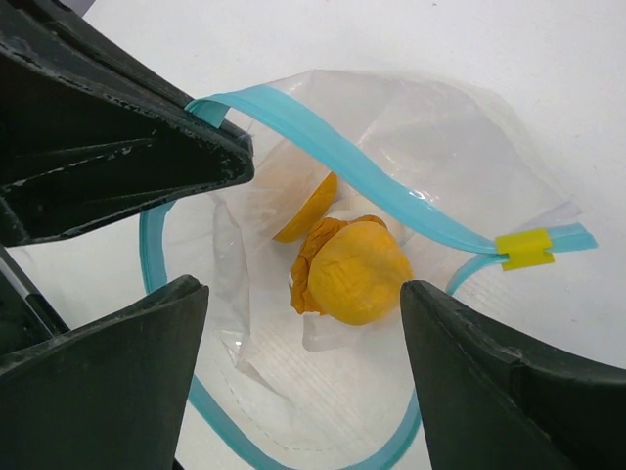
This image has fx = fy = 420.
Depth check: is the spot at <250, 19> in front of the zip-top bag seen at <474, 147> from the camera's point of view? no
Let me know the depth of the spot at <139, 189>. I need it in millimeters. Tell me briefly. Roughly 145 mm from the viewpoint.
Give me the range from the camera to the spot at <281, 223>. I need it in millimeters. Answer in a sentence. The spot at <281, 223> sits about 376 mm away.
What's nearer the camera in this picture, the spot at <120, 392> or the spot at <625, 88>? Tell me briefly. Looks like the spot at <120, 392>.
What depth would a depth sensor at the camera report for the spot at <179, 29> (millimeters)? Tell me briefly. Somewhere near 461 mm.
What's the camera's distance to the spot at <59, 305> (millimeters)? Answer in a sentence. Its depth is about 431 mm.
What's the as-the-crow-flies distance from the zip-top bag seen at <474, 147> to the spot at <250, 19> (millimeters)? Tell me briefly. Straight line: 266 mm.
